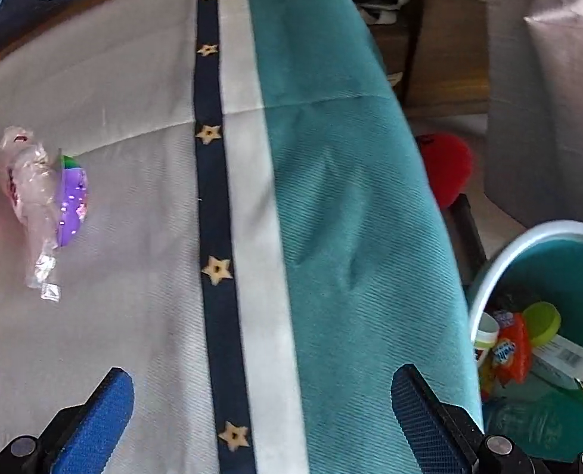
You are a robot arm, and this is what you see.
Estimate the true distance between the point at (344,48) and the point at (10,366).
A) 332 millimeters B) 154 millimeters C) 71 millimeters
A
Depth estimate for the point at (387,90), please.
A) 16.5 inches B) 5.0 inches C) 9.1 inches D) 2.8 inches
C
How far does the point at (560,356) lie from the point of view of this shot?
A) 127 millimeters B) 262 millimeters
B
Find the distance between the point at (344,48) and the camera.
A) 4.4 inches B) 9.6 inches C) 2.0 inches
B
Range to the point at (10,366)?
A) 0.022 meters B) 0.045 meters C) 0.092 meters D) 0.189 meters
D
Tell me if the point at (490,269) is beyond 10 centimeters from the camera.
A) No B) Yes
B
